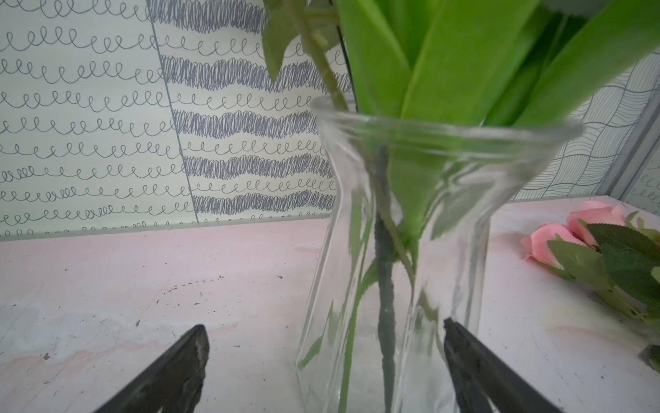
Query: Could you estimate how far the point at (168, 369) is from the camera (mm)? Roughly is fine. Number only.
Result: 73
Query: Find the real distance, not the image one, between the point at (140, 128) and the point at (190, 367). Give it in mm. Roughly is fine. Number only.
Result: 319
Query: What distance is the point at (140, 128) from the camera at (mm)? Roughly is fine. Number only.
Result: 296
